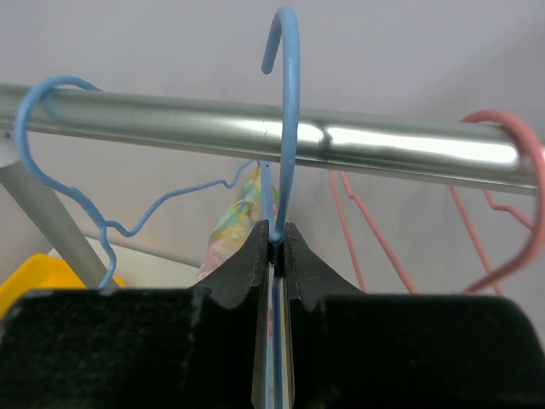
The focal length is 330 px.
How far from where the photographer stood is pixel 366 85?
1.096 feet

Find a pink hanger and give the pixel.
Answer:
[541,196]

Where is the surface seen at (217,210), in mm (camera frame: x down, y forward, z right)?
(13, 571, -92)

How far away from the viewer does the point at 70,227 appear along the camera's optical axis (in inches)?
8.33

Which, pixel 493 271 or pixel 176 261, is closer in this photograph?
pixel 493 271

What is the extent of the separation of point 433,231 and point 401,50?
0.240 metres

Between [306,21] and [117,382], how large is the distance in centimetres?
34.2

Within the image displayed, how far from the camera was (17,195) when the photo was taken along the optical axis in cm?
17.9

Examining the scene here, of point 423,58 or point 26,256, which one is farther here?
point 26,256

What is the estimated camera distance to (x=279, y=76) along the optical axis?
0.357 m

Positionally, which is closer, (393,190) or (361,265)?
(393,190)

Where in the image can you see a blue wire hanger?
(287, 128)

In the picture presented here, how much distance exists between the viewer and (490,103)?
0.307 m

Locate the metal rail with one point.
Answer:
(383, 145)

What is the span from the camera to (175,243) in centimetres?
69.9

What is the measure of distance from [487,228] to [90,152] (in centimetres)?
62.2

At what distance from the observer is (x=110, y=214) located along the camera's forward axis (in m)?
0.697

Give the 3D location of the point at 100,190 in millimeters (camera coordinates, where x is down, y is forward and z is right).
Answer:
(-23, 645, -335)

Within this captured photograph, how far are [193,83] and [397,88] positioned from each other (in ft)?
0.771

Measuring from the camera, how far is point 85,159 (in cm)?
59.3
